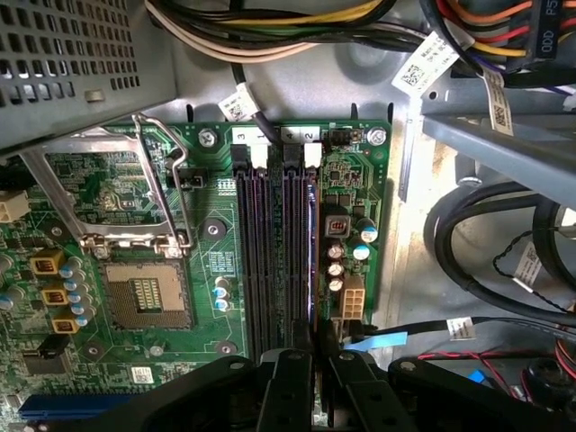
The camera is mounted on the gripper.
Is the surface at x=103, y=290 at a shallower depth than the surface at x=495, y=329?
Yes
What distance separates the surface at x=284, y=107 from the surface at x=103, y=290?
Roughly 130 mm in a straight line.
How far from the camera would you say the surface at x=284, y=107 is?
Approximately 156 mm.
